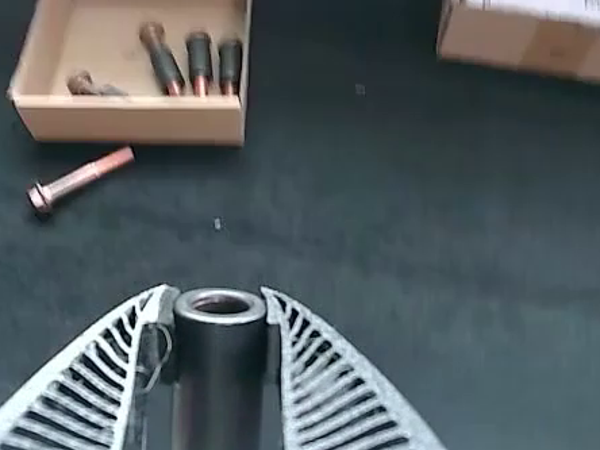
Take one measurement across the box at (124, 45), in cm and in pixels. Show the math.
Real span ≈ 16.6 cm
Edge pixels: (23, 44), (247, 48)
Span in the image = √((247 − 23)² + (48 − 44)²) = 224 px
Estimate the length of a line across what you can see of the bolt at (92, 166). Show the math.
Real span ≈ 8.0 cm
Edge pixels: (31, 205), (126, 146)
Span in the image = √((126 − 31)² + (205 − 146)²) = 112 px
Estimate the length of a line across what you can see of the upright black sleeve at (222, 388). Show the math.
Real span ≈ 1.8 cm
Edge pixels: (178, 387), (263, 389)
Span in the image = √((263 − 178)² + (389 − 387)²) = 85 px
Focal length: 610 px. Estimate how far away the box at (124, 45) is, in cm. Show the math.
Depth = focal length × real span / span in the image = 610 × 16.6 / 224 = 45.2 cm
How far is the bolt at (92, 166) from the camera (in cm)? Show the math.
Depth = focal length × real span / span in the image = 610 × 8.0 / 112 = 43.6 cm
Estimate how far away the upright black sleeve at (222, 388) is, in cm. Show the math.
Depth = focal length × real span / span in the image = 610 × 1.8 / 85 = 12.9 cm
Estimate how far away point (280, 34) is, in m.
0.506
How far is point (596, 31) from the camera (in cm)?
43.1
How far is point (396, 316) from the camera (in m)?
0.364
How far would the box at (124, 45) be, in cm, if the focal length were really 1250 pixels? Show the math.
Depth = focal length × real span / span in the image = 1250 × 16.6 / 224 = 92.6 cm
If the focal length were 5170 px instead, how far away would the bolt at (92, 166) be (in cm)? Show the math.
Depth = focal length × real span / span in the image = 5170 × 8.0 / 112 = 369.3 cm
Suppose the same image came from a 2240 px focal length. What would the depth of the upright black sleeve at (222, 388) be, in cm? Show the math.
Depth = focal length × real span / span in the image = 2240 × 1.8 / 85 = 47.4 cm
